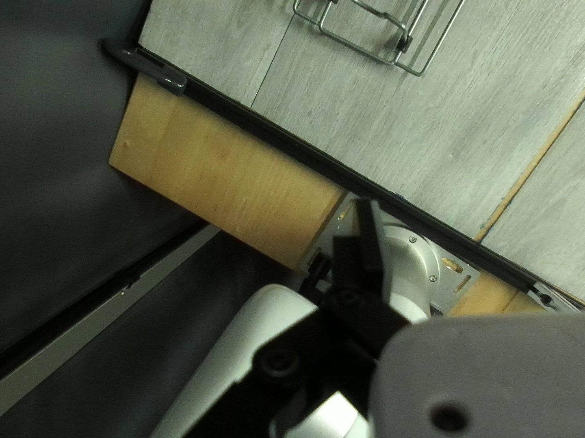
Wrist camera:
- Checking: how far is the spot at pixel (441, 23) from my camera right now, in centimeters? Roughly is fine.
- 45 cm
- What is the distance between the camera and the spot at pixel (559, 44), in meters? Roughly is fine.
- 0.42 m
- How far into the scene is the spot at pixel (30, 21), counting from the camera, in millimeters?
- 413 mm
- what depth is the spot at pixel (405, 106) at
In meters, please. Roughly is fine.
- 0.48 m
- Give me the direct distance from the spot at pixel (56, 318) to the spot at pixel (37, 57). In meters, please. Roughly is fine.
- 0.33 m
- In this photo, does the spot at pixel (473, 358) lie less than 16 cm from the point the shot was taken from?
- yes
